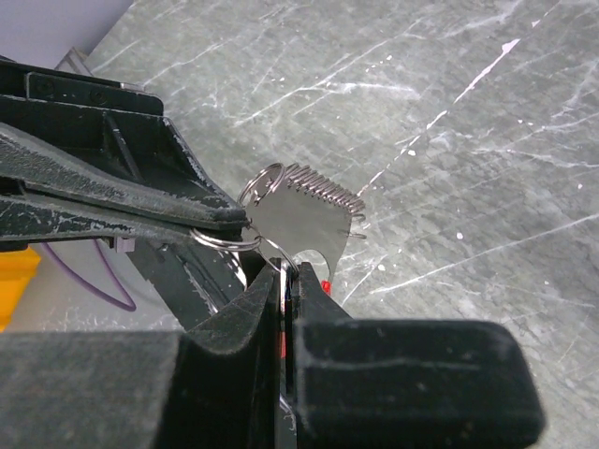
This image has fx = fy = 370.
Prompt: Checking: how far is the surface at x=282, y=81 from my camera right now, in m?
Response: About 0.503 m

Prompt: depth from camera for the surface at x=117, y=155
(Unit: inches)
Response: About 5.3 in

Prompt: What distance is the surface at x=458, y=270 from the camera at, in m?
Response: About 0.409 m

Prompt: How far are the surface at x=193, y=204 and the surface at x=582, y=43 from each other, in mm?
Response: About 482 mm

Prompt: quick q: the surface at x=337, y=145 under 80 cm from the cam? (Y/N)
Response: Y

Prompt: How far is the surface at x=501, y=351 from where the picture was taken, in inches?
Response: About 1.4 in

